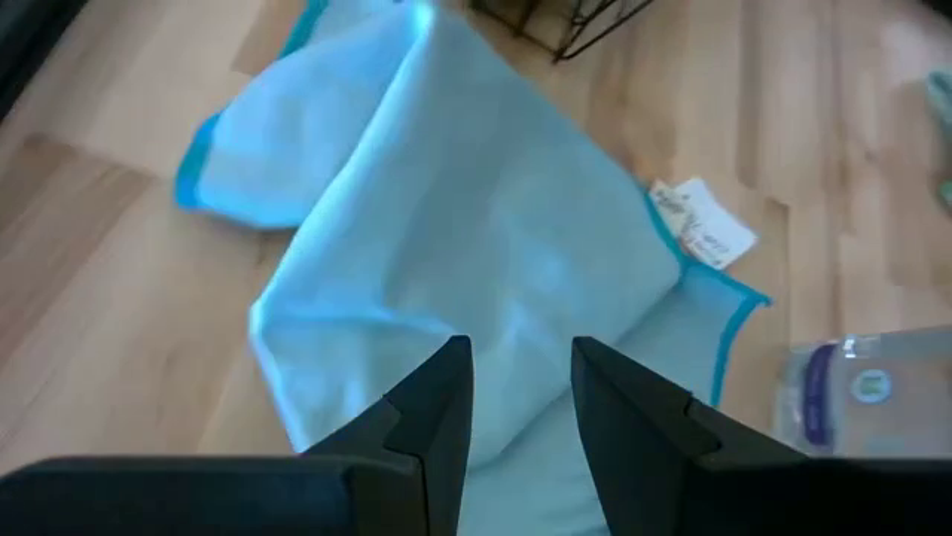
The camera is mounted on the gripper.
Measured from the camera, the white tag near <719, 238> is 0.264 m away.
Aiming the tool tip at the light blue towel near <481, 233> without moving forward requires 0.010 m left and 0.007 m up.
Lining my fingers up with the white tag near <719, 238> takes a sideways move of 0.121 m right.
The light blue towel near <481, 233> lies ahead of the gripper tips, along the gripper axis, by 0.079 m.
